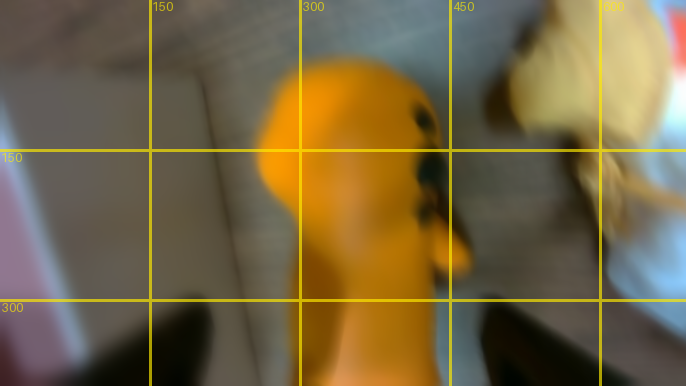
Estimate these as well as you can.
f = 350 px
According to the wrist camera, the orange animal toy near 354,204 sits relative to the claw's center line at 25 mm up.
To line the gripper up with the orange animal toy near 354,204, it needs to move 4 mm right.
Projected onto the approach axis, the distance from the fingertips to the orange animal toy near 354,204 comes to 20 mm.
